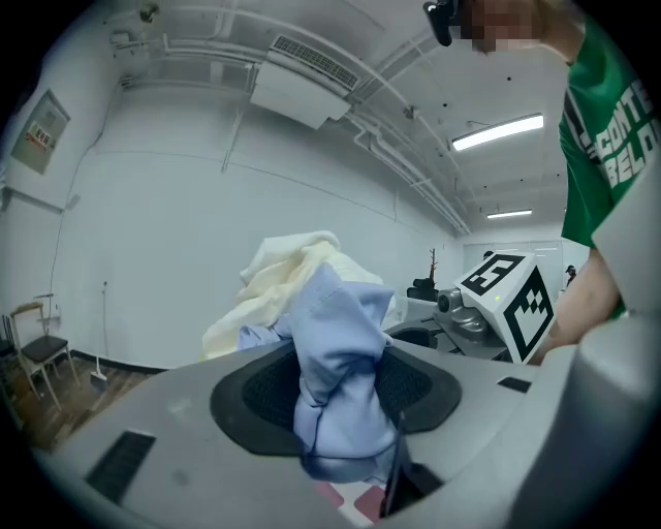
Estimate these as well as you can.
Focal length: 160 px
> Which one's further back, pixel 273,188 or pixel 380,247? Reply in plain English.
Between pixel 273,188 and pixel 380,247, the more distant from the lens is pixel 380,247.
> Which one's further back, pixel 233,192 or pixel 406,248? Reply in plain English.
Between pixel 233,192 and pixel 406,248, the more distant from the lens is pixel 406,248.
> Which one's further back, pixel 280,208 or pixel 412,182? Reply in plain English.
Between pixel 280,208 and pixel 412,182, the more distant from the lens is pixel 412,182.
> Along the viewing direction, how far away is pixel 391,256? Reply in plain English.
The z-distance from the camera to pixel 391,256 is 2.52 m.
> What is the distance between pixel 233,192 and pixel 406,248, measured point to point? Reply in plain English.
The actual distance between pixel 233,192 and pixel 406,248 is close to 2.80 m.
